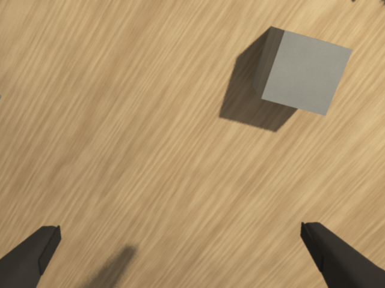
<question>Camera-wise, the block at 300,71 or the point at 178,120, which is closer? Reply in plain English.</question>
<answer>I'd say the block at 300,71.</answer>
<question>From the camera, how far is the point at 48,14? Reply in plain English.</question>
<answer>24 cm, roughly.</answer>
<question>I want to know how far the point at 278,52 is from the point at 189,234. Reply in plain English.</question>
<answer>~15 cm</answer>
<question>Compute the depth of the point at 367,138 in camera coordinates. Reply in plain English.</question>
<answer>Roughly 27 cm from the viewpoint.</answer>
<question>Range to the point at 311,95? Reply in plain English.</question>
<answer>Somewhere near 22 cm.</answer>
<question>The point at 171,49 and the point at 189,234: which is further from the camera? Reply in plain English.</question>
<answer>The point at 189,234, by depth.</answer>
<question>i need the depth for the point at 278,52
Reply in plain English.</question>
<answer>Depth: 21 cm.</answer>
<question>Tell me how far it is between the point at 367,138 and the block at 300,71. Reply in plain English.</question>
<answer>approx 9 cm</answer>
